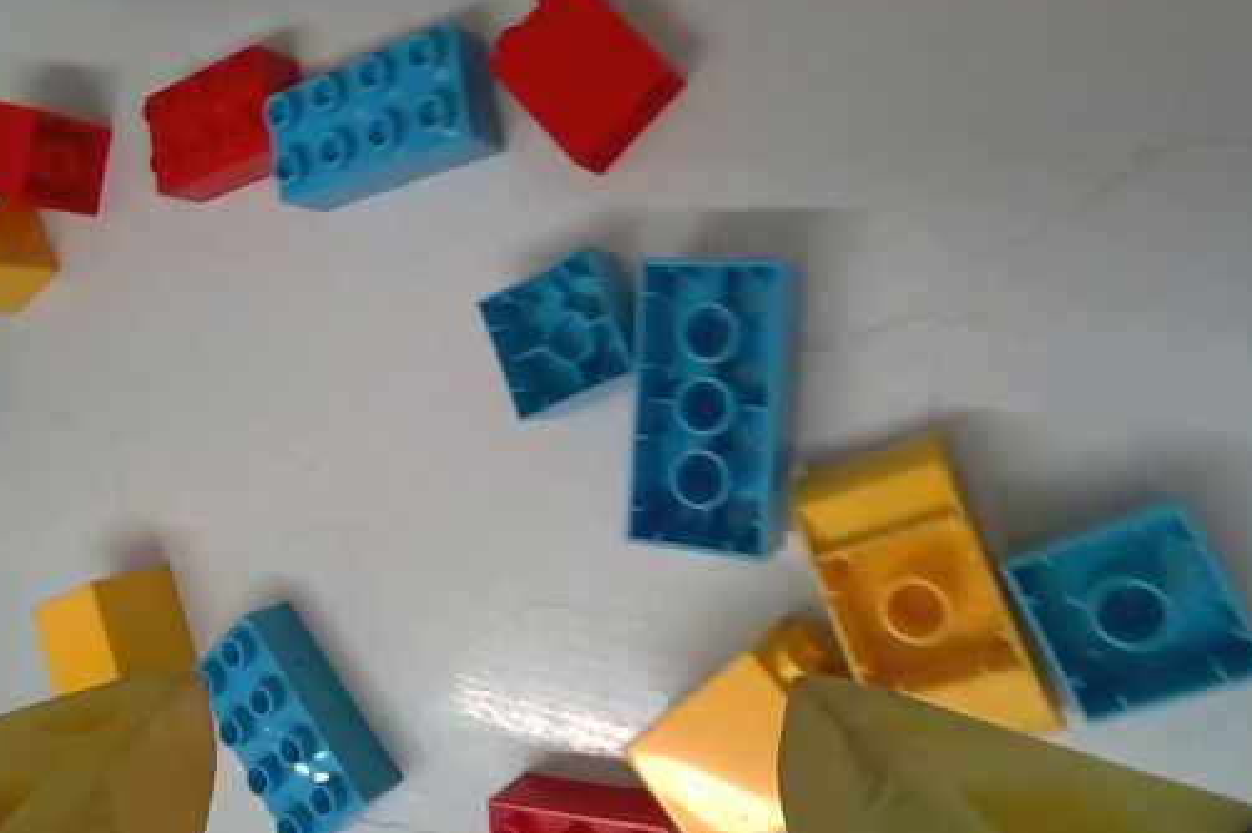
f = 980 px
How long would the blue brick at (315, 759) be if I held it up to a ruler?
2.4 inches
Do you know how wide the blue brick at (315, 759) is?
1.4 inches
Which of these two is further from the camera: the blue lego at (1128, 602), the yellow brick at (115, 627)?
The yellow brick
